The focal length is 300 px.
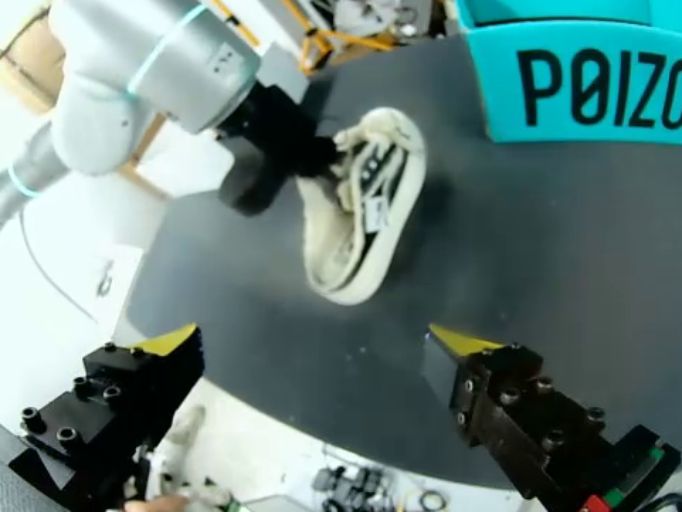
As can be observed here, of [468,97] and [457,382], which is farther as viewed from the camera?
[468,97]

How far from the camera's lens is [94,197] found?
110.3cm

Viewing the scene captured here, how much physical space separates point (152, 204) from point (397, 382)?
5.216 ft

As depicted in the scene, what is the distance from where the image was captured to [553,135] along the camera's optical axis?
26.7cm

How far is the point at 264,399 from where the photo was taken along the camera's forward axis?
0.34 m

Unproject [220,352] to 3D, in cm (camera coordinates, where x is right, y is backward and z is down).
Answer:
(-17.4, -40.4, 14.6)

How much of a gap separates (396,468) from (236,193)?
0.30 meters

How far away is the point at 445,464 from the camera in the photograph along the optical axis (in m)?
0.21

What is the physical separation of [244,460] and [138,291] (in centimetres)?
96.3

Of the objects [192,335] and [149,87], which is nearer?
[192,335]

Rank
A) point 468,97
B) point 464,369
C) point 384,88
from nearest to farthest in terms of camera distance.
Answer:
point 464,369 < point 468,97 < point 384,88

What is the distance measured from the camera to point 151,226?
1.39 meters

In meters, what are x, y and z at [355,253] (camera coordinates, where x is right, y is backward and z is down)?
(0.014, -0.306, -0.003)

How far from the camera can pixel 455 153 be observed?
0.34 metres

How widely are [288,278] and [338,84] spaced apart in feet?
1.38

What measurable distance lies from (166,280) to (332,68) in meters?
0.60

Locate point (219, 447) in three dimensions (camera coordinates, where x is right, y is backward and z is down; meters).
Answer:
(-0.565, -1.173, 0.964)

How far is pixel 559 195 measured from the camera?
0.26 meters

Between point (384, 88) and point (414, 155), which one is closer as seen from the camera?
point (414, 155)

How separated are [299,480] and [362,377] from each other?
0.93 metres

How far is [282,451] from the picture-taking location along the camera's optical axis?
1.03 metres

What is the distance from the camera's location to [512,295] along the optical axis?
25.0cm

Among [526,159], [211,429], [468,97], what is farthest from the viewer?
[211,429]
